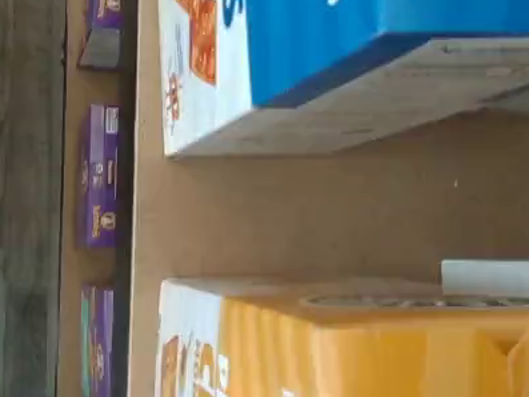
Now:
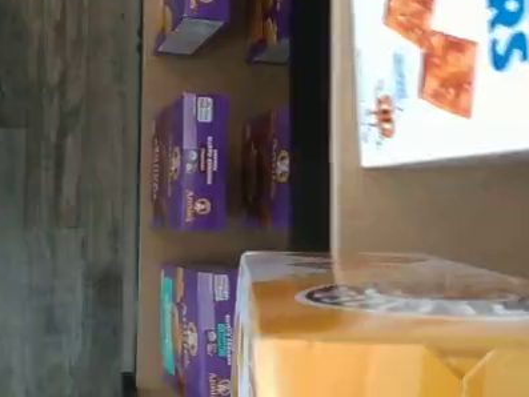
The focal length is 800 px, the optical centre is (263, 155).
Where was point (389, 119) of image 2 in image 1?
[176, 99]
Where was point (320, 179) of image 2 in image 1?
[132, 170]
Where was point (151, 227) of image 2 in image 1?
[73, 246]
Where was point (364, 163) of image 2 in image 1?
[166, 151]
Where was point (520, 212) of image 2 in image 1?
[348, 204]
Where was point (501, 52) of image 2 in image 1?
[228, 5]
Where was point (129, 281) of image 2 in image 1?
[54, 304]
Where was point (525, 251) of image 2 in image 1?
[354, 246]
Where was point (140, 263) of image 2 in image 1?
[61, 284]
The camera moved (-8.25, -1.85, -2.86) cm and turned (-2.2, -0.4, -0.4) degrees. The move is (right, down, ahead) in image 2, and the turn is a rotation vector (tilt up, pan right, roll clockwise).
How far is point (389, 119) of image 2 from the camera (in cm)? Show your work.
Match in image 1: (176, 99)
Lens distortion: small
With the camera's turn undone = (176, 99) rotated by (2.2, 0.4, 0.4) degrees = (182, 67)
Disparity in x = 182 - 389 = -207 px
Pixels from centre = 182 - 263 = -81 px
Depth = (focal length × move right - pixels from centre × move ahead) / disparity = (800 × (-8.25) - (-81) × (-2.86)) / (-207) = (-6600 - 231.66) / (-207) = -6831.66 / (-207) = 33.0 cm
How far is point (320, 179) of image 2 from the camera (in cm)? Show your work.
Match in image 1: (132, 170)
Lens distortion: small
With the camera's turn undone = (132, 170) rotated by (2.2, 0.4, 0.4) degrees = (138, 138)
Disparity in x = 138 - 320 = -182 px
Pixels from centre = 138 - 263 = -125 px
Depth = (focal length × move right - pixels from centre × move ahead) / disparity = (800 × (-8.25) - (-125) × (-2.86)) / (-182) = (-6600 - 357.5) / (-182) = -6957.5 / (-182) = 38.2 cm
